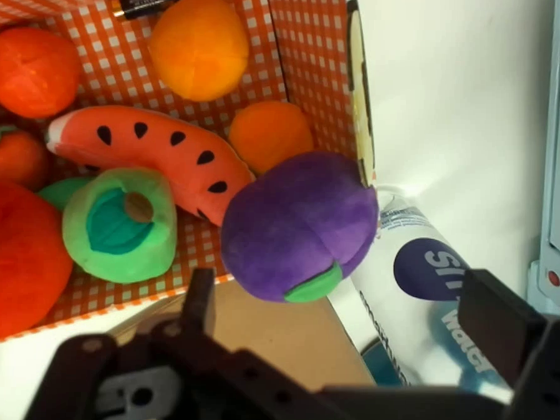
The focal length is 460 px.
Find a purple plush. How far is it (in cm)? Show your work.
Pixel: (302, 214)
Opposite edges: (234, 276), (363, 187)
Size in pixels = sqrt((363 - 234)**2 + (276 - 187)**2) = 157 px
Actual size ~ 7.5 cm
Distance from the camera = focal length * actual size / size in pixels = 460 * 7.5 / 157 = 22.0 cm
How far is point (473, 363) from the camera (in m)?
0.230
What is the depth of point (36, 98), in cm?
25.3
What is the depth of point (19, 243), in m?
0.230
